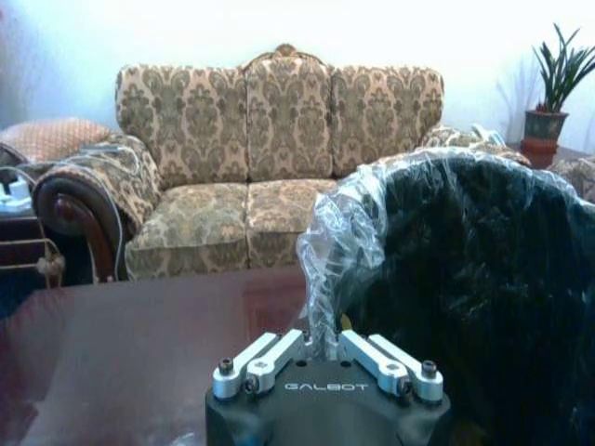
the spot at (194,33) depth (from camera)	78.1 in
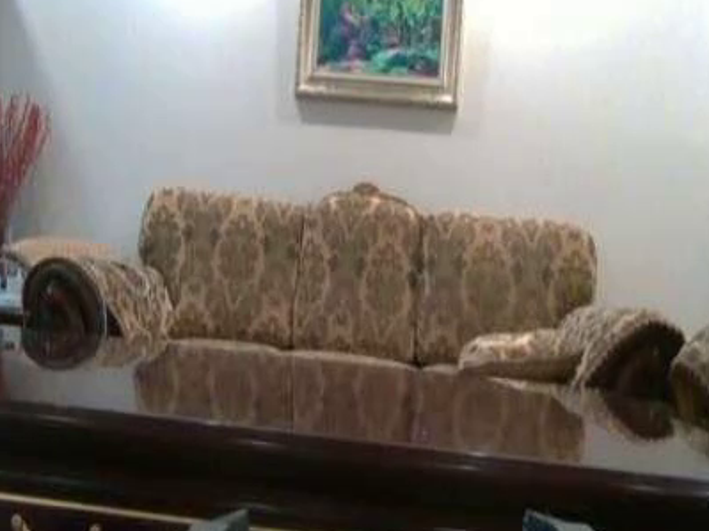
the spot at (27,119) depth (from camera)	119.5 in
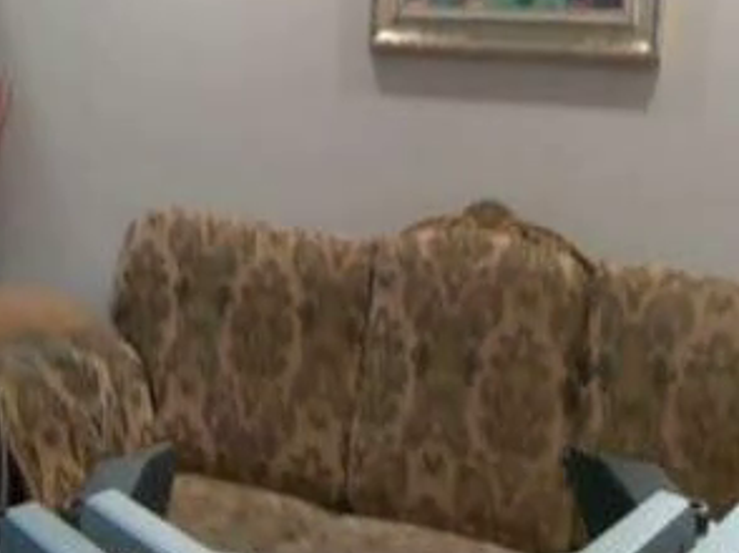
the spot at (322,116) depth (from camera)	98.2 in
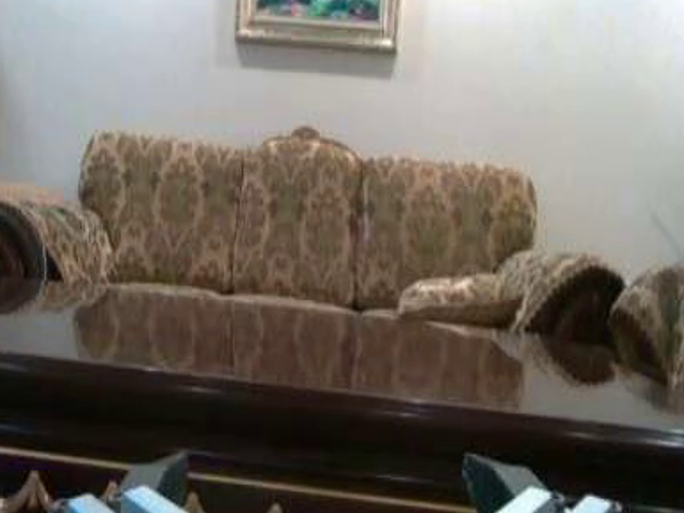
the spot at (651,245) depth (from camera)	116.7 in
